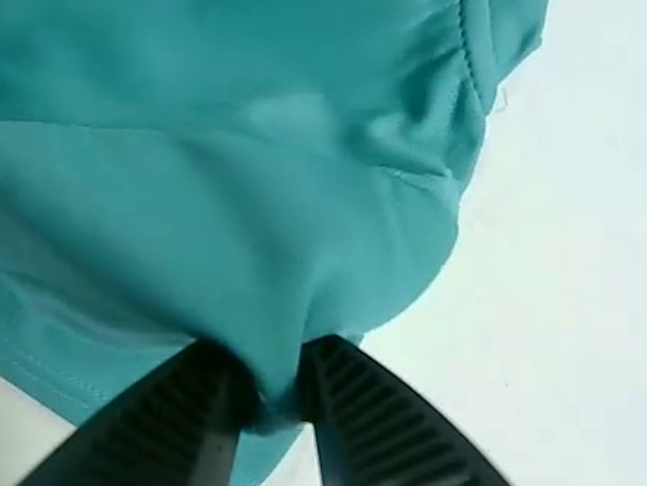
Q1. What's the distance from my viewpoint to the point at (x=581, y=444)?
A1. 0.263 m.

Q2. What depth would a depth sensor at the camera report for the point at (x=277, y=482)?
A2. 0.233 m.

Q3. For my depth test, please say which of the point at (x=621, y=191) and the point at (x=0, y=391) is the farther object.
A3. The point at (x=621, y=191).

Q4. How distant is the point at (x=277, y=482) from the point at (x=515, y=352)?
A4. 0.101 m.

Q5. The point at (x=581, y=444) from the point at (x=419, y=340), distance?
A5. 0.082 m.

